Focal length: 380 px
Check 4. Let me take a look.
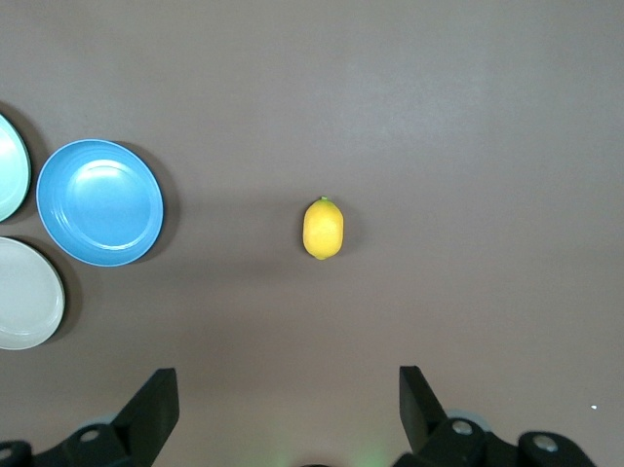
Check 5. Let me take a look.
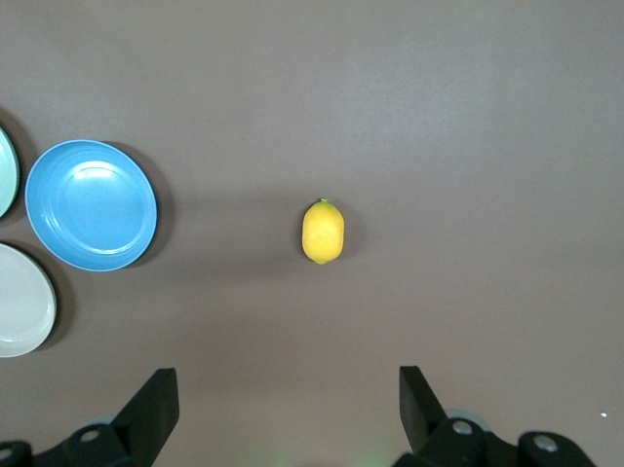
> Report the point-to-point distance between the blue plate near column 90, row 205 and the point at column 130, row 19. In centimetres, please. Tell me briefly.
Looks like 27.5 cm.
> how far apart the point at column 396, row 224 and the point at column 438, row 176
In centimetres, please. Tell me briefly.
Approximately 9.1 cm.
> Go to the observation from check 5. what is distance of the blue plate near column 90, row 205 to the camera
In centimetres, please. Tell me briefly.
Roughly 57.4 cm.
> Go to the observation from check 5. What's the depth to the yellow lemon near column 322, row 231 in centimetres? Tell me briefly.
51.3 cm from the camera.
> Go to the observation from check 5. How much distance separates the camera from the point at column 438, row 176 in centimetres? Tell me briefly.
Approximately 54.7 cm.
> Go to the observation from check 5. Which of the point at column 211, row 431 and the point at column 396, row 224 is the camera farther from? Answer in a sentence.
That would be the point at column 211, row 431.
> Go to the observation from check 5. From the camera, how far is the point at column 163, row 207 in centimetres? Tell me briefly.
Estimated at 57.7 cm.
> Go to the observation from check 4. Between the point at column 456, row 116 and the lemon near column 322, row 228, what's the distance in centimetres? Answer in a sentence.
The distance is about 25.8 cm.
